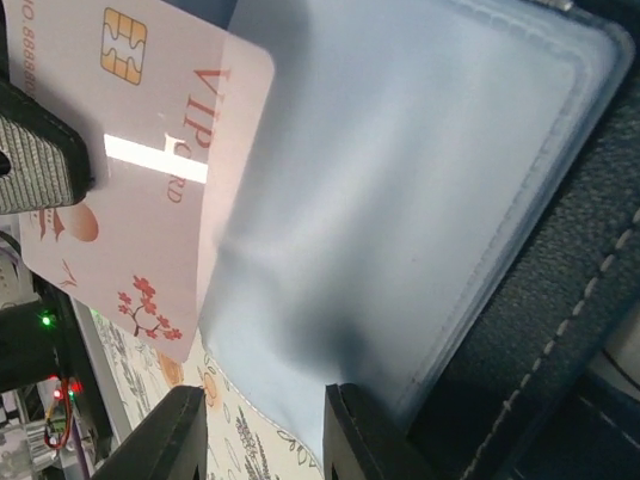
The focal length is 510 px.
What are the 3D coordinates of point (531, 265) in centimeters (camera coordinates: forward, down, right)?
(6.5, 0.3, 2.5)

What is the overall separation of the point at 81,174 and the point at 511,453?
0.089 meters

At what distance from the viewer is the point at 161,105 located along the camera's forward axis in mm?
89

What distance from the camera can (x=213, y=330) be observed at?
0.123m

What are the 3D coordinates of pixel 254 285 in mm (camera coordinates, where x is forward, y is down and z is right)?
(104, 9, -13)

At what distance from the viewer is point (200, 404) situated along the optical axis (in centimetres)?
8.7

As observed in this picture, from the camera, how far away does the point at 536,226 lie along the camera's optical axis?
63mm

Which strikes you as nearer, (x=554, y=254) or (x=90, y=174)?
(x=554, y=254)

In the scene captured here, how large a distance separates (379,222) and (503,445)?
0.035 m

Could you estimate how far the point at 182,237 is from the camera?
0.345ft

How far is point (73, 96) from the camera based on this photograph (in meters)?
0.093

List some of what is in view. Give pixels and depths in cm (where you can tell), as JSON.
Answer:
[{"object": "white card", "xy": [137, 153], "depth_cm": 9.6}, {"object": "clear sleeve", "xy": [376, 177]}]

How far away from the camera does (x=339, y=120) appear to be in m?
0.078

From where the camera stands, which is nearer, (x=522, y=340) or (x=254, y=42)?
(x=522, y=340)

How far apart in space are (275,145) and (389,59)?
1.09 inches

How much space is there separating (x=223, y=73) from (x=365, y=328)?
4.9cm

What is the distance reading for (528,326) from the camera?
6.6 centimetres

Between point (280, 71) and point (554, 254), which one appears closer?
point (554, 254)
